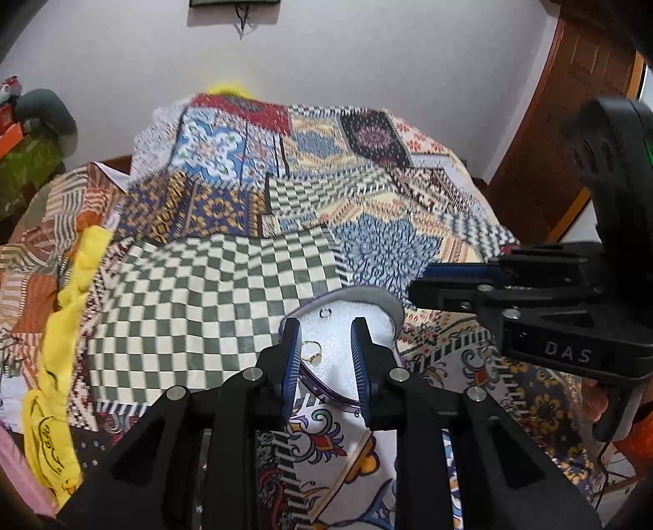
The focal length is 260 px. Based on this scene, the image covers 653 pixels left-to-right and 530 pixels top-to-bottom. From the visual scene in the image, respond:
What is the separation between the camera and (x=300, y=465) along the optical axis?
0.140 meters

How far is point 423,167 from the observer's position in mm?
561

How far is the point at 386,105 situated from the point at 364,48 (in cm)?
37.6

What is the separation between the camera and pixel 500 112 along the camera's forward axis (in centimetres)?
133.7

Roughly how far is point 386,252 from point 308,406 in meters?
0.174

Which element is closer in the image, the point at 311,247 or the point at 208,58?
the point at 311,247

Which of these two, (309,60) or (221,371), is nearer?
(221,371)

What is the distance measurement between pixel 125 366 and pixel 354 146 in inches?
24.41

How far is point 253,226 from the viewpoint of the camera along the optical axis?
1.028ft

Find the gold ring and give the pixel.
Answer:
(312,352)

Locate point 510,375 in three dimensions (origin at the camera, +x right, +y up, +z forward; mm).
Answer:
(163, -99, 168)

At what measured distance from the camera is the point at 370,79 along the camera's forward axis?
1.077 metres

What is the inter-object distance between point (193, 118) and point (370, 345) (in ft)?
1.541

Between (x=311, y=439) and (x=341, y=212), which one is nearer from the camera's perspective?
(x=311, y=439)

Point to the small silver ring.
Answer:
[326,313]

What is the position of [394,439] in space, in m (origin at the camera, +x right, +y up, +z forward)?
(0.050, -0.129, 0.152)

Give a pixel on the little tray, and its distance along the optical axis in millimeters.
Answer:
[385,304], 210 millimeters

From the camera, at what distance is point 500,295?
0.101 m

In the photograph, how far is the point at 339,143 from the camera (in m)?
0.577

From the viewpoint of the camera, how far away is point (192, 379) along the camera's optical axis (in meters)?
0.164
